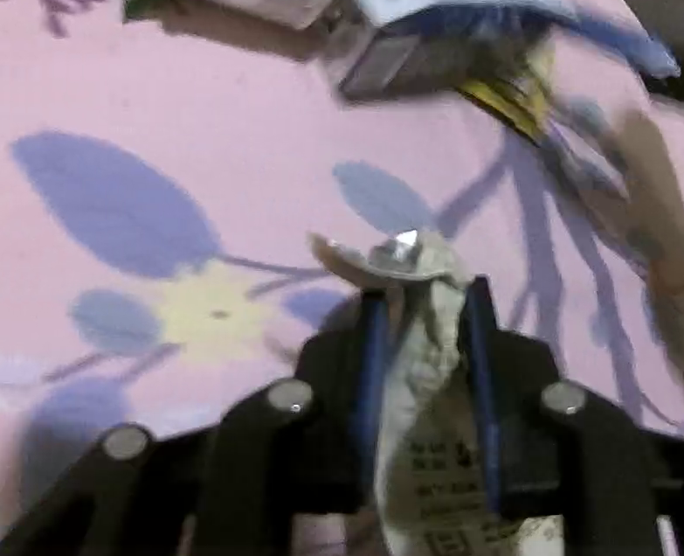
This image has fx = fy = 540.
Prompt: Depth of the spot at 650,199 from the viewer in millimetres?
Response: Approximately 288 mm.

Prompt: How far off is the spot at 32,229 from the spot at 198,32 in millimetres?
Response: Approximately 102 mm.

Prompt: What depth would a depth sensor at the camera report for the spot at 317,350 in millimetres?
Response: Approximately 100 mm.

